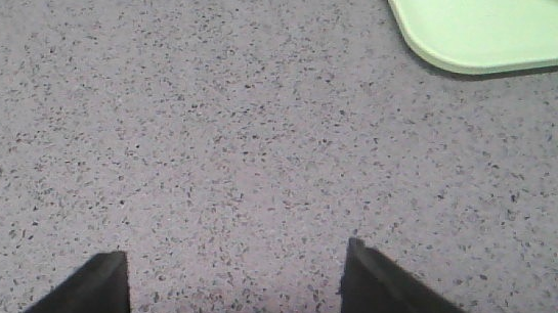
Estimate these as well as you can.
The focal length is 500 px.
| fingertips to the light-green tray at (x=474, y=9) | Right by 148 millimeters, up by 54 millimeters, forward by 217 millimeters |
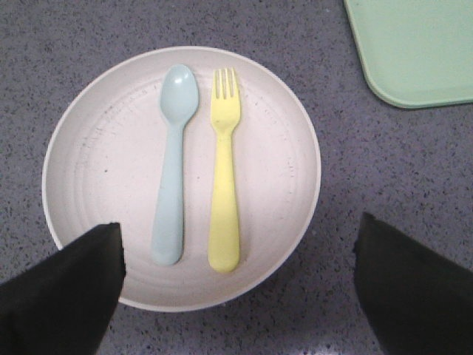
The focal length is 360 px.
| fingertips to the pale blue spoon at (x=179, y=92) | Left by 45 millimeters, up by 20 millimeters, forward by 211 millimeters |
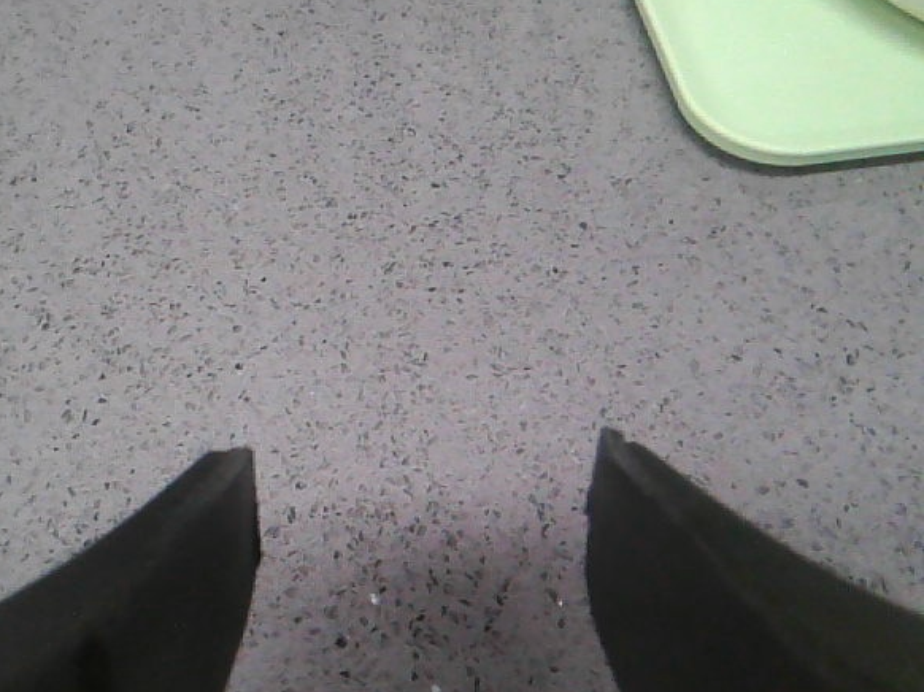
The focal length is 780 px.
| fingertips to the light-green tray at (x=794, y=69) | Right by 146 millimeters, up by 56 millimeters, forward by 215 millimeters |
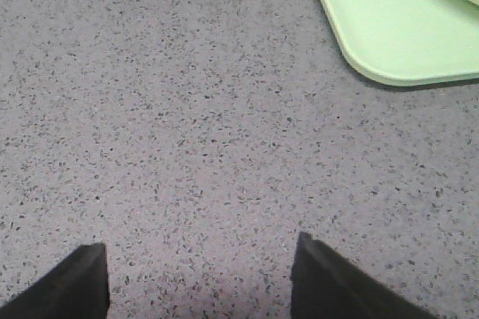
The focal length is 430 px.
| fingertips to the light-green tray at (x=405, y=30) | Right by 146 millimeters, up by 57 millimeters, forward by 216 millimeters |
